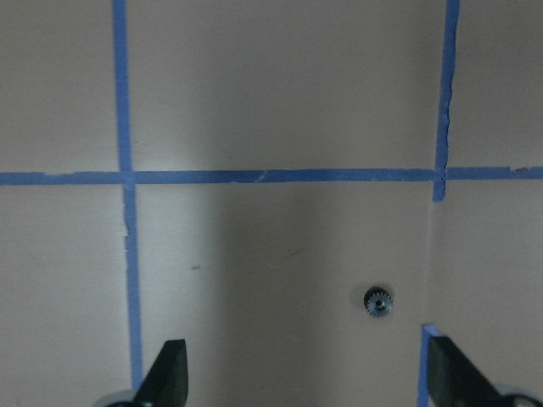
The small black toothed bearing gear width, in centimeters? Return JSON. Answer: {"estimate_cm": 2.0}
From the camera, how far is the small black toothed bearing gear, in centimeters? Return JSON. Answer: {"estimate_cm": 27.5}
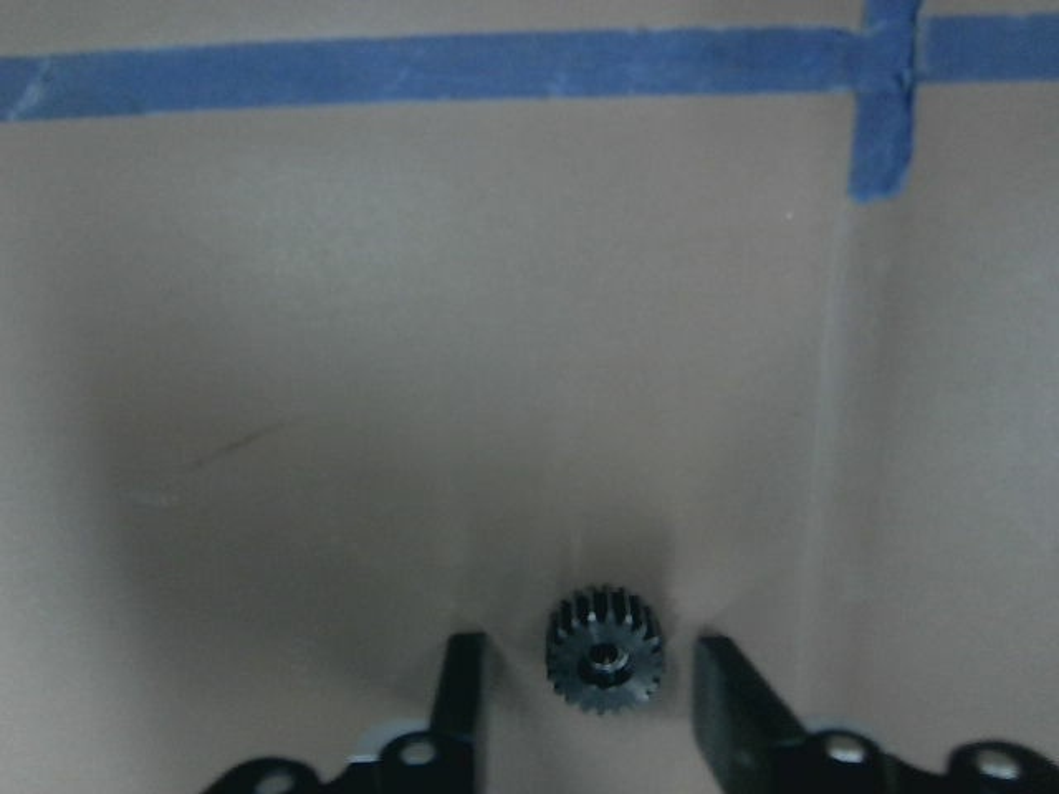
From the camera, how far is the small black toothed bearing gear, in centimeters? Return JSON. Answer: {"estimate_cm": 15.0}
